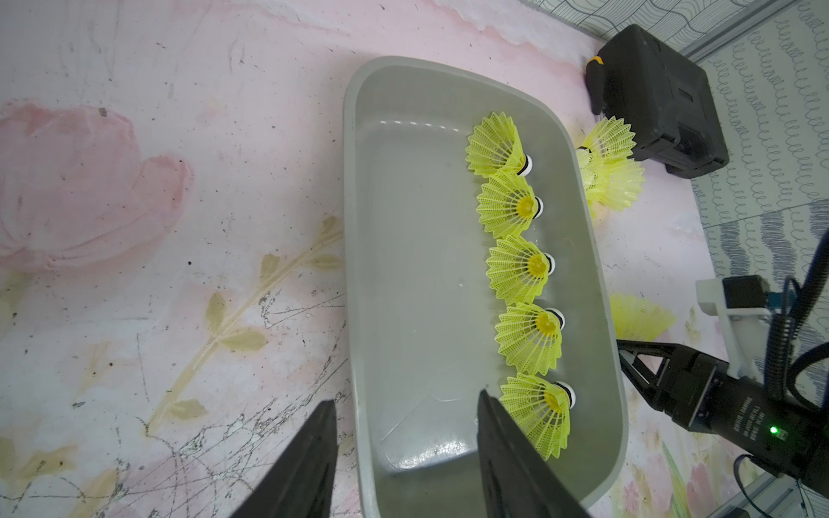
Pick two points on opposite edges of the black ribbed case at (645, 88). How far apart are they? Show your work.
Real size ≈ 27.7 cm
Opposite edges: (606, 44), (718, 169)
Size in the image = sqrt((718 - 606)^2 + (169 - 44)^2) = 168 px
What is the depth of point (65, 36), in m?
0.199
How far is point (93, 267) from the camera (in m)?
0.182
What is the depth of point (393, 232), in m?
0.270
